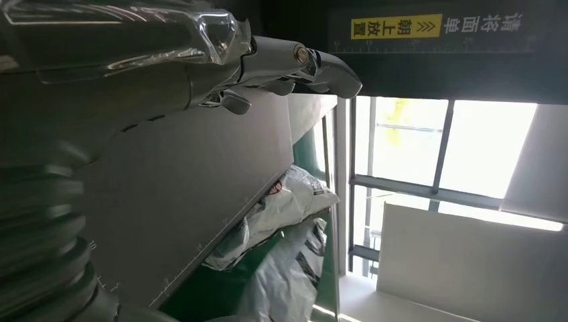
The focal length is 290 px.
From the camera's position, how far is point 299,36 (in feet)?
1.160
